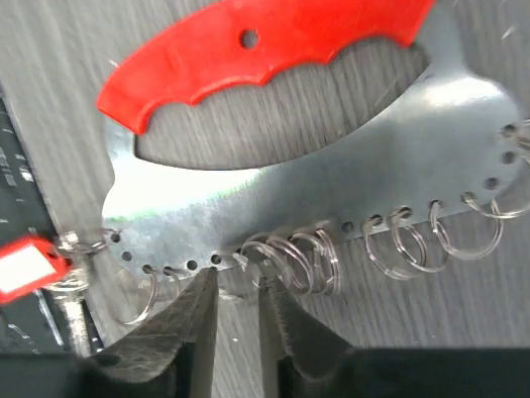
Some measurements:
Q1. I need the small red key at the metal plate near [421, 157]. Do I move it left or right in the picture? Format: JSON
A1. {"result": "right"}

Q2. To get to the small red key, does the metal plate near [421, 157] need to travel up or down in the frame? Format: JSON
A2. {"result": "down"}

